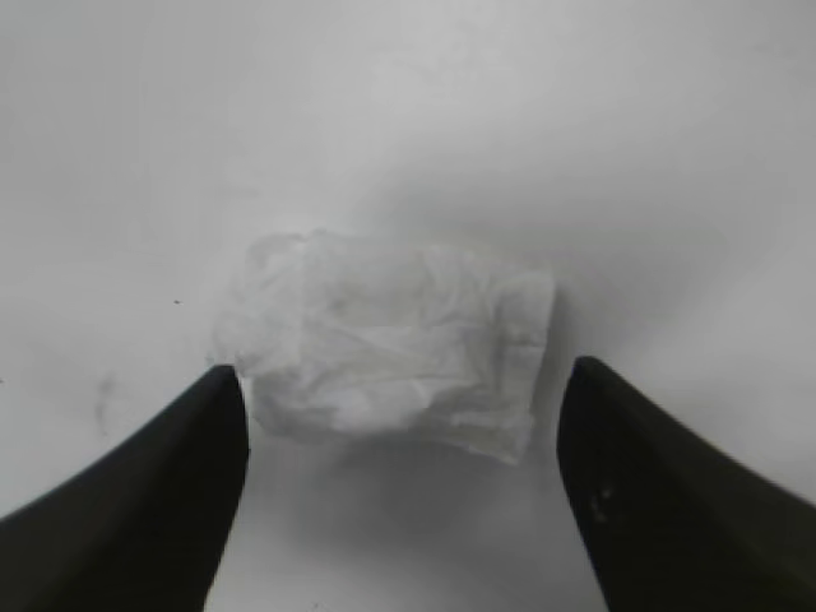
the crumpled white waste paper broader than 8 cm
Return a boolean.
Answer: False
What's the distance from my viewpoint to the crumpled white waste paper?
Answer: 13.1 cm
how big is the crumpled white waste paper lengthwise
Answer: 7.2 cm
